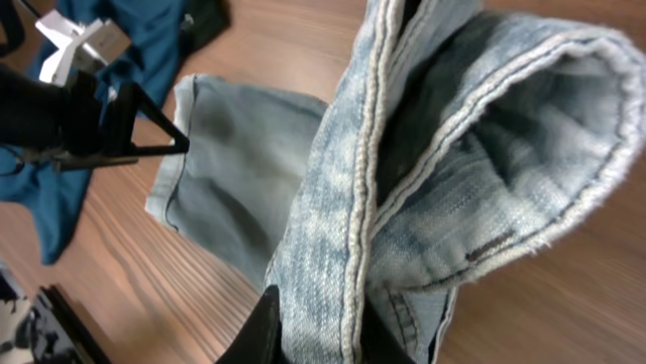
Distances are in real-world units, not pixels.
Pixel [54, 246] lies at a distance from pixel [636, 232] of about 65.5 centimetres.
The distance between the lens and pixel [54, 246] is 47.2 centimetres.
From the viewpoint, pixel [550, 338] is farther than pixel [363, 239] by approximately 16.8 centimetres.
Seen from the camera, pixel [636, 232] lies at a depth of 21.9 centimetres.
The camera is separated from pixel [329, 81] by 33.1 centimetres.
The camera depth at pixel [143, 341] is 39.0 centimetres.
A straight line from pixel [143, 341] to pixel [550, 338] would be 41.7 centimetres long.
